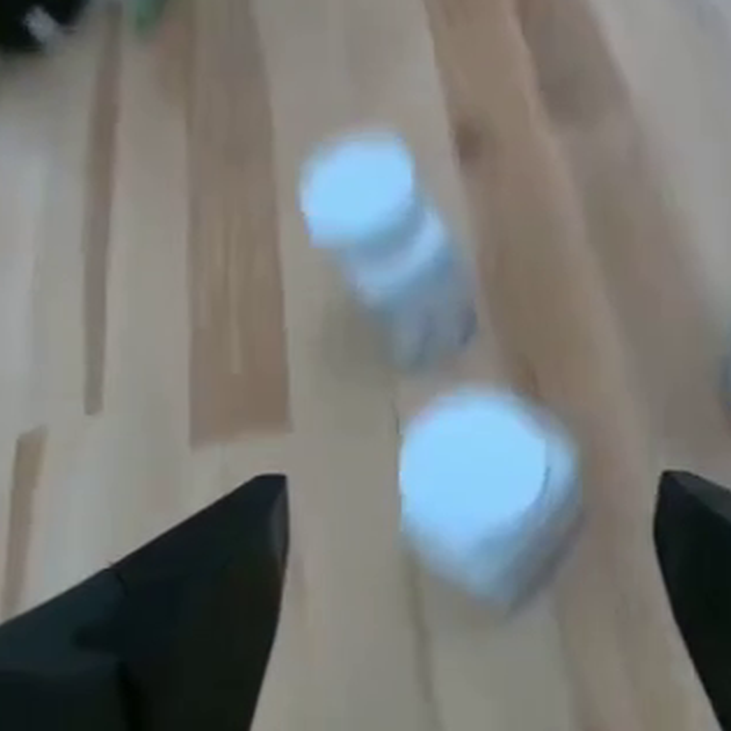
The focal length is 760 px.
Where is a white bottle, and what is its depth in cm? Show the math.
Pixel: (374, 221)
Endpoints: (344, 273), (441, 223)
Apparent size = sqrt((441 - 344)^2 + (273 - 223)^2) = 109 px
Real size: about 3.7 cm
Distance from the camera = focal length * real size / apparent size = 760 * 3.7 / 109 = 25.8 cm
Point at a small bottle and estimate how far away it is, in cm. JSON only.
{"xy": [486, 476], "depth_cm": 19.2}
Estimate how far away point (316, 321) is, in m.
0.33
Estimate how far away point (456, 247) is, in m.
0.32
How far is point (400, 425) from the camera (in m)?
0.30
